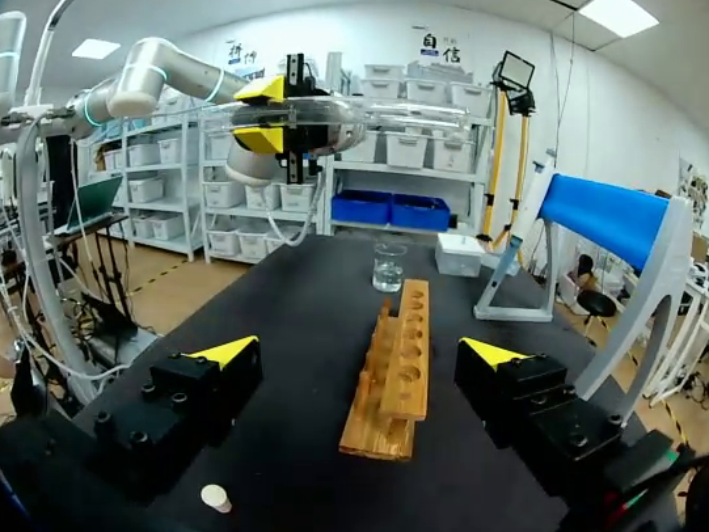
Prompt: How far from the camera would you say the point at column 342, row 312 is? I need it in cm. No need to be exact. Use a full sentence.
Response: As far as I can tell, the point at column 342, row 312 is 47 centimeters from the camera.

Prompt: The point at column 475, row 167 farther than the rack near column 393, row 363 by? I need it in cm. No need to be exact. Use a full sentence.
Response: From the viewpoint, the point at column 475, row 167 is farther than the rack near column 393, row 363 by approximately 183 centimeters.

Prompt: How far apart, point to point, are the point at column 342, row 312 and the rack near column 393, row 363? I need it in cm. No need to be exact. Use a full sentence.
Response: A string stretched from the point at column 342, row 312 to the rack near column 393, row 363 would measure 24 centimeters.

